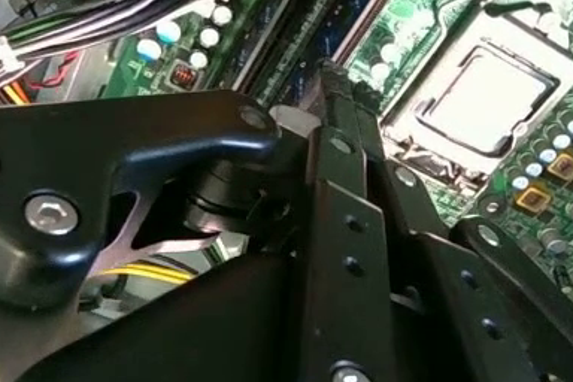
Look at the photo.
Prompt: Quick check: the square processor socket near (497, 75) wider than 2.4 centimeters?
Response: yep

